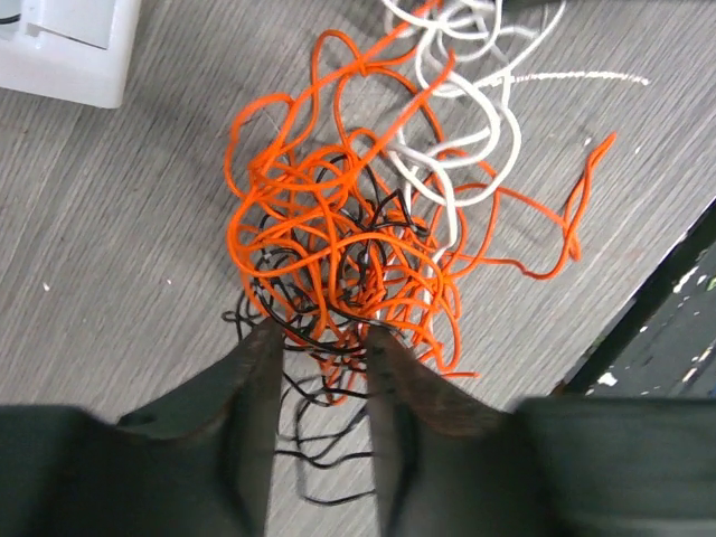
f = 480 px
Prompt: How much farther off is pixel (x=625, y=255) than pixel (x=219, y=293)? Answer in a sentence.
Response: Compared with pixel (x=219, y=293), pixel (x=625, y=255) is farther from the lens by 3.0cm.

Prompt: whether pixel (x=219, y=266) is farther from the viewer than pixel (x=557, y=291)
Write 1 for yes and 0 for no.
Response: 0

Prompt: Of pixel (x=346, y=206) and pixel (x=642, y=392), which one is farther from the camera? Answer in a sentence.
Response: Given pixel (x=642, y=392) and pixel (x=346, y=206), the farther one from the lens is pixel (x=642, y=392).

